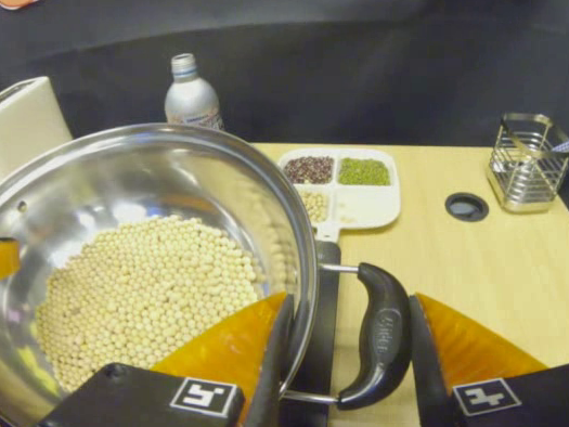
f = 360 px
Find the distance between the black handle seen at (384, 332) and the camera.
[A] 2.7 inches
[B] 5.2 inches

[B]

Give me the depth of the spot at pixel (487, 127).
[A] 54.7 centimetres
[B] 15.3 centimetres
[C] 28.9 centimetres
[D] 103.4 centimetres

[A]

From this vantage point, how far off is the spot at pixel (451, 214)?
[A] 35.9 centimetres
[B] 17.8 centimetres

[A]

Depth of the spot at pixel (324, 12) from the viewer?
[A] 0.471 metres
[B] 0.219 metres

[A]

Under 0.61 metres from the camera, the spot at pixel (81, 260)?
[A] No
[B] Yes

[B]

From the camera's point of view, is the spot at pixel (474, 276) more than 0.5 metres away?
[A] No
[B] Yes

[A]

